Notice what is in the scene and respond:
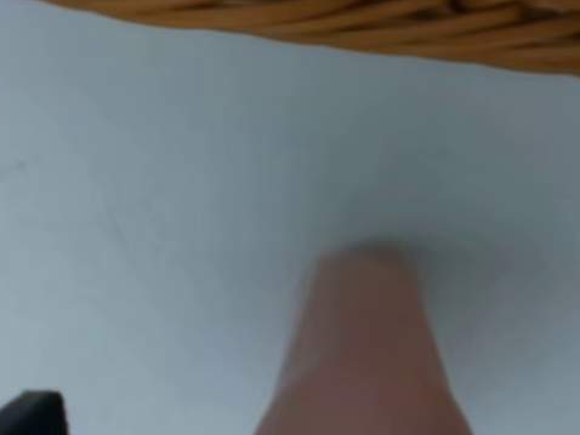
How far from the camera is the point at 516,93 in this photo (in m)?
0.177

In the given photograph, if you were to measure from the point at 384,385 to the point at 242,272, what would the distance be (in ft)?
0.268

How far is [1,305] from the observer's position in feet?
0.611

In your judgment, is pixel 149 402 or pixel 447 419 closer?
pixel 447 419

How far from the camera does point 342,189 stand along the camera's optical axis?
18.0 cm

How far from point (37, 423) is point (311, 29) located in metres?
0.071

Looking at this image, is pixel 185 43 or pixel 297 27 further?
pixel 185 43

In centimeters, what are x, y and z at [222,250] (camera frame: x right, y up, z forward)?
(-1.7, -0.8, 18.3)

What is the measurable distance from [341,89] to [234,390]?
80mm

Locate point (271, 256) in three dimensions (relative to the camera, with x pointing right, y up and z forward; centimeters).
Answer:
(-0.5, -1.0, 18.2)

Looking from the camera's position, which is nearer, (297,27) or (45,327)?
(297,27)

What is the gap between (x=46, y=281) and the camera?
185mm

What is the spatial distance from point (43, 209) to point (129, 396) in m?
0.052

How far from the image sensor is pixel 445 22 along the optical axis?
110mm

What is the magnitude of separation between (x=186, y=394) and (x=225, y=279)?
0.102 feet

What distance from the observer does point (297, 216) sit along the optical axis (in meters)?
0.181

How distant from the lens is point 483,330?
18.0 centimetres

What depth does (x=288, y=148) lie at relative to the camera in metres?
0.180

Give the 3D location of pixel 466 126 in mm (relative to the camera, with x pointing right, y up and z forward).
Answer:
(43, 22, 178)

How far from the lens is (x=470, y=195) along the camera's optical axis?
7.03 inches
